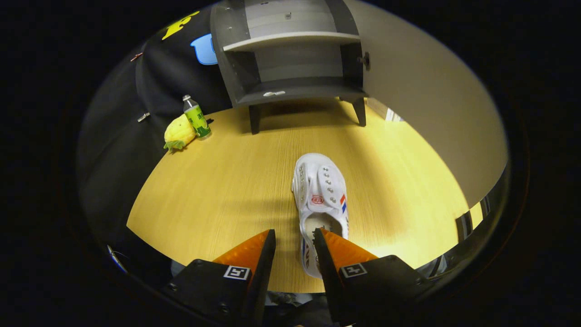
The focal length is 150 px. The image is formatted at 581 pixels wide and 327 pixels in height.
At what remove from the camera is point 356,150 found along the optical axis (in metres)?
0.323

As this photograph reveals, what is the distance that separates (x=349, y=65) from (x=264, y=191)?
0.503 metres

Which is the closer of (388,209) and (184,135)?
(388,209)

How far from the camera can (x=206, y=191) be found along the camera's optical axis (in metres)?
0.284

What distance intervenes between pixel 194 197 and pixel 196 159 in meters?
0.161

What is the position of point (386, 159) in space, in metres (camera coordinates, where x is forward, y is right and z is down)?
(0.292, 0.213, -0.026)

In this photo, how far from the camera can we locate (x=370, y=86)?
257mm

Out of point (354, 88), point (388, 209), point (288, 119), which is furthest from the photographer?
point (288, 119)

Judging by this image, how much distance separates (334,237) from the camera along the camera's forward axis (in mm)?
119

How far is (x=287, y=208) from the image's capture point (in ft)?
0.789

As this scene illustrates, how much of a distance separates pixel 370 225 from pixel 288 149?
0.254 metres

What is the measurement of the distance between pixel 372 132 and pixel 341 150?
140mm

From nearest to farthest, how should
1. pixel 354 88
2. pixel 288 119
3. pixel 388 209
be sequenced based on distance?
pixel 388 209 < pixel 354 88 < pixel 288 119

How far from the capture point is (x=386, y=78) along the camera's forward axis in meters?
0.186

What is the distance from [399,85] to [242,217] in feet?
1.230

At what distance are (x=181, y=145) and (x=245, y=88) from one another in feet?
1.025

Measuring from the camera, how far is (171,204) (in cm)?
26.4

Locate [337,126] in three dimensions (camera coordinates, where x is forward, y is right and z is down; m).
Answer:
(0.404, 0.129, -0.145)

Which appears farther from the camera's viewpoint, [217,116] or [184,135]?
[217,116]

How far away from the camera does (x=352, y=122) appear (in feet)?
1.354

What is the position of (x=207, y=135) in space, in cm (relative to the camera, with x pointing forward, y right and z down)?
(45.1, -30.6, -13.8)

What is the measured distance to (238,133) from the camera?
441 mm
